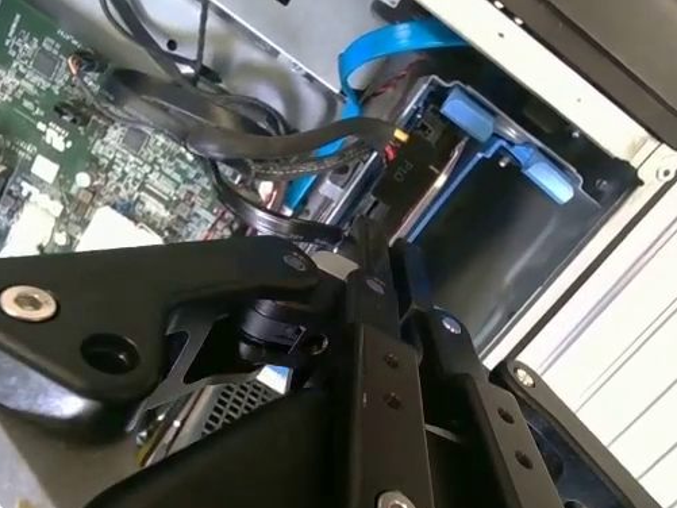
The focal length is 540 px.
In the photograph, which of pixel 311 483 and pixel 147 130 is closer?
pixel 311 483

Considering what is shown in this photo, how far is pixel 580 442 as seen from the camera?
10.1cm

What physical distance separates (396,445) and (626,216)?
0.119m

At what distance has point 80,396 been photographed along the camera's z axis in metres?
0.067

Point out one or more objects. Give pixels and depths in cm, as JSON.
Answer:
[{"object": "black connector", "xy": [391, 158], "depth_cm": 16.9}]

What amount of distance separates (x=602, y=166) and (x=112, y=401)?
0.496ft

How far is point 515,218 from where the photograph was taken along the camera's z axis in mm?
229

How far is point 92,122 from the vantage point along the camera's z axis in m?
0.310

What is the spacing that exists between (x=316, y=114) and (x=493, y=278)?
15.3 centimetres

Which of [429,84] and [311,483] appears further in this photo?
[429,84]

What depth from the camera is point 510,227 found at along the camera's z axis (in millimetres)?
229

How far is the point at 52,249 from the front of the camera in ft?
1.104

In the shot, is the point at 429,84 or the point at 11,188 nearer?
the point at 429,84

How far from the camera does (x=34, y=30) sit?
29.9 centimetres

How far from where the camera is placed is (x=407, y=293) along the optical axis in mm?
133

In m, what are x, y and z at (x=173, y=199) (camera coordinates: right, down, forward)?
(-0.096, -0.032, 0.319)

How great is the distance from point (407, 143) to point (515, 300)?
67mm

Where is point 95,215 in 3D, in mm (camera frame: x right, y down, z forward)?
(-143, -22, 321)
